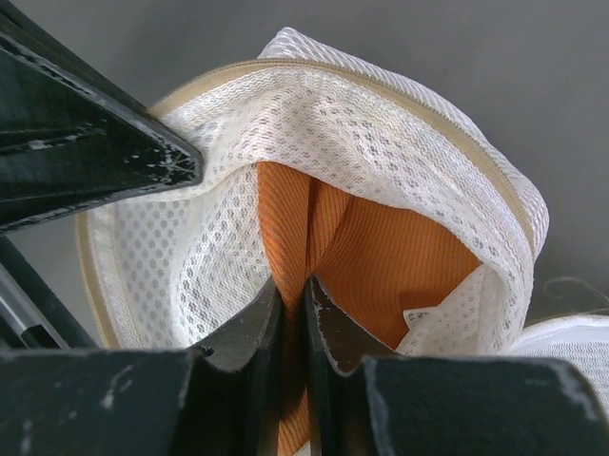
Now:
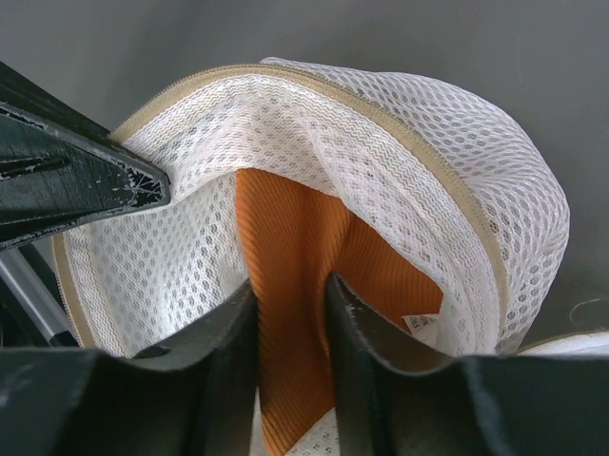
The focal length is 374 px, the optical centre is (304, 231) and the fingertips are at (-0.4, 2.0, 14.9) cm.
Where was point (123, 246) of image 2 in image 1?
[142, 233]
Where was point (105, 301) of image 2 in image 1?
[124, 287]
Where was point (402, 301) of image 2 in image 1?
[404, 296]
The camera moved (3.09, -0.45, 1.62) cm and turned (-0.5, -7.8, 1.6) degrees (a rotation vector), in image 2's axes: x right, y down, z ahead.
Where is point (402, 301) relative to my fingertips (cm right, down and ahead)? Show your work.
Match in image 1: (404, 296)
Lens distortion: small
Without the rotation = (404, 296) rotated by (0.5, 7.8, -1.6) degrees = (463, 292)
Shift in x = 463 − 402 = 61 px
Pixels from centre = 463 − 304 = 159 px
Depth = (focal length × move right − pixels from centre × move ahead) / shift = (374 × 3.09 − 159 × 1.62) / 61 = (1155.66 − 257.58) / 61 = 898.08 / 61 = 14.7 cm
Right of the camera = (x − centre x) × depth / focal length = (402 − 304) × 14.7 / 374 = 3.9 cm
Down from the camera = (y − centre y) × depth / focal length = (301 − 231) × 14.7 / 374 = 2.8 cm
Offset = (right, down, depth) − fingertips = (3.9, 2.8, 14.7) − (-0.4, 2.0, 14.9) = (4.3, 0.8, -0.2) cm
Between the fingers? maybe
